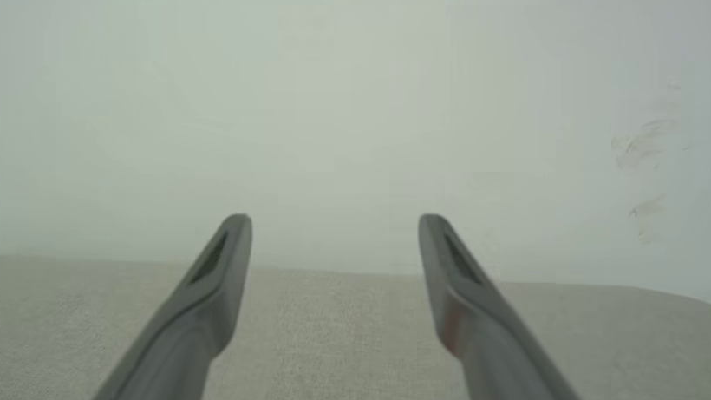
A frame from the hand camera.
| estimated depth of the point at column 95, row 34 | 0.64 metres |
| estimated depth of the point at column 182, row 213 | 0.72 metres |
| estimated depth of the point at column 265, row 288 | 0.47 metres |
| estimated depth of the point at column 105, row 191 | 0.73 metres |
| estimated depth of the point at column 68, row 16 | 0.63 metres |
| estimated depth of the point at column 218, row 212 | 0.71 metres |
